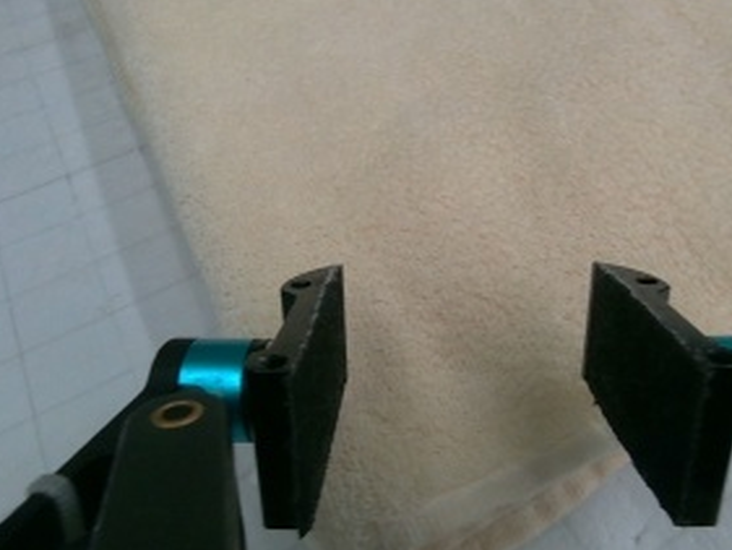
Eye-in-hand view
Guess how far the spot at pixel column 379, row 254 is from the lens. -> About 14.7 centimetres from the camera.
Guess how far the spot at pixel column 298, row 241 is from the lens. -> About 15.5 centimetres from the camera.
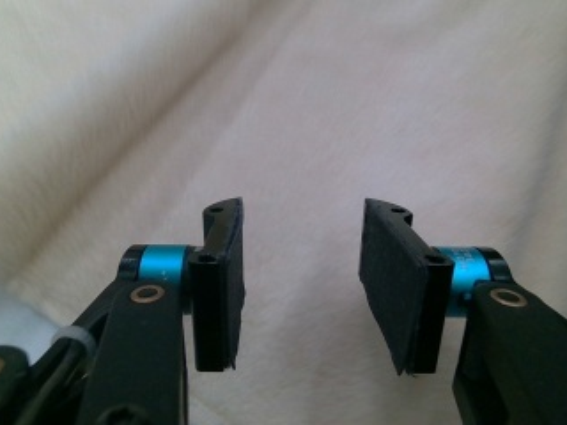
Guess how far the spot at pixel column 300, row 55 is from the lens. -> About 19.8 centimetres from the camera.
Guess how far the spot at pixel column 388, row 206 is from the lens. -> About 10.0 centimetres from the camera.
